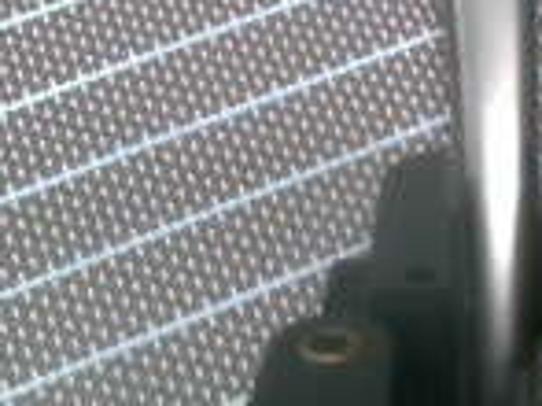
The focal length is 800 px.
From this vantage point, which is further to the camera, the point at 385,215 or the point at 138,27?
the point at 138,27

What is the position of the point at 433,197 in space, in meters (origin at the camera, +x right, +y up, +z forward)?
(0.018, 0.001, 0.085)

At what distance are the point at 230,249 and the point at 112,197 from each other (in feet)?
0.059

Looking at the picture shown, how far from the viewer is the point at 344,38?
0.385ft

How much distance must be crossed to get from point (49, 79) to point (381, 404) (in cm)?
7.9

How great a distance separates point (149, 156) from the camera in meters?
0.117

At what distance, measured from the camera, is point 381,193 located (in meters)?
0.087

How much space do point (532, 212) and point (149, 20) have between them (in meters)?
0.063

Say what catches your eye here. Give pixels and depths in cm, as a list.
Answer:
- silver metal utensil (477,5): 10.2 cm
- striped placemat (97,97): 12.0 cm

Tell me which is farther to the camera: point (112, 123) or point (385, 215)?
point (112, 123)

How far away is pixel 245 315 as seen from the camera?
11.1 cm

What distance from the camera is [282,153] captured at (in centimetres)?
11.5

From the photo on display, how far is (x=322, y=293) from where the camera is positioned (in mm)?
110

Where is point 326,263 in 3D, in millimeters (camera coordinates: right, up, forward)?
(8, -8, 110)

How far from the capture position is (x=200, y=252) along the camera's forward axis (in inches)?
4.46

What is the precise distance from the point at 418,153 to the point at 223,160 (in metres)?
0.028

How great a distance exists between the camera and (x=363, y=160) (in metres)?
0.113
